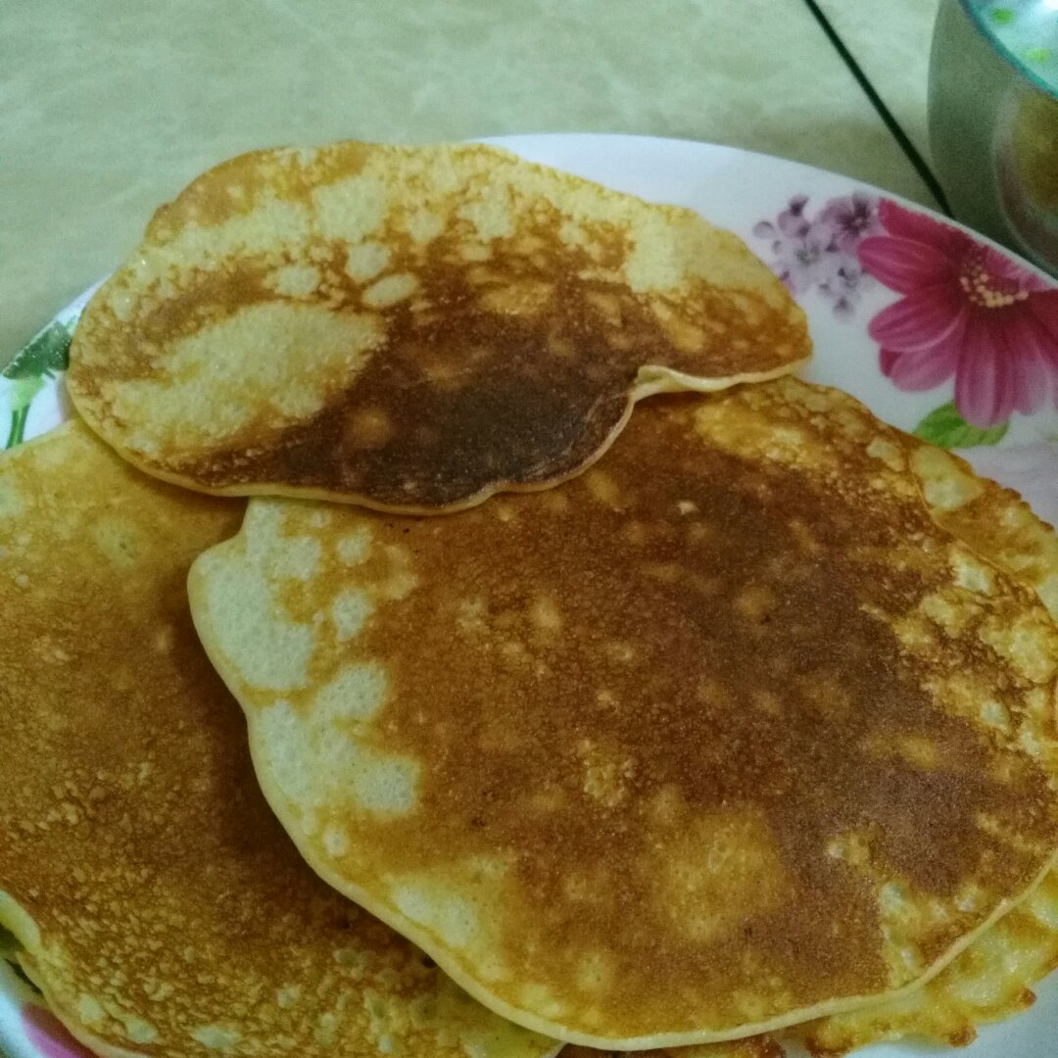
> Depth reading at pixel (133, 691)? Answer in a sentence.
The distance from the camera to pixel (133, 691) comes out to 280 mm.
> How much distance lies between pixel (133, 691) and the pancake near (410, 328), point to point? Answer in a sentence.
From pixel (133, 691) to the pancake near (410, 328) it is 83 mm.
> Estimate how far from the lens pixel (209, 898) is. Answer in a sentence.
The range from the camera to pixel (209, 898) is 265 mm.
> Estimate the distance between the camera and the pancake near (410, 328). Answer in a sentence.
Judging by eye, the pancake near (410, 328) is 307 mm from the camera.
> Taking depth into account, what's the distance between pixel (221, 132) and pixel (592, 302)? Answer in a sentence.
The direct distance between pixel (221, 132) and pixel (592, 302) works out to 136 mm.
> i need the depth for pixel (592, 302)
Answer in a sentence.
Along the camera's viewing axis, pixel (592, 302) is 314 mm out.
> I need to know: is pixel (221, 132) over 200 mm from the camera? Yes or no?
yes
